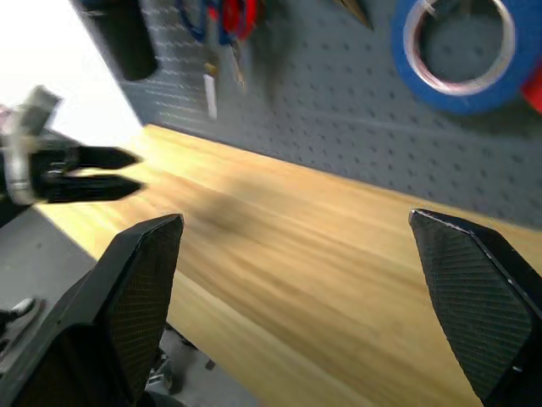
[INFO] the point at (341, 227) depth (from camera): 42.1cm
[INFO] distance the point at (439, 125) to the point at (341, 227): 16.2cm
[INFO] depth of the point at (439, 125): 32.8cm
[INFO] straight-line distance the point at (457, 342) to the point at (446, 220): 3.0cm
